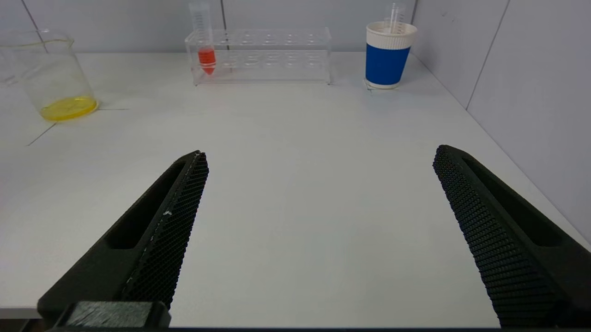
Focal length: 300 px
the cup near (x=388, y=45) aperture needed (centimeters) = 6
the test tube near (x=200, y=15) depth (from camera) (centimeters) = 48
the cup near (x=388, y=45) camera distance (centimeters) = 45
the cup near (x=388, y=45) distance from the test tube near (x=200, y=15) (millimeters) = 303
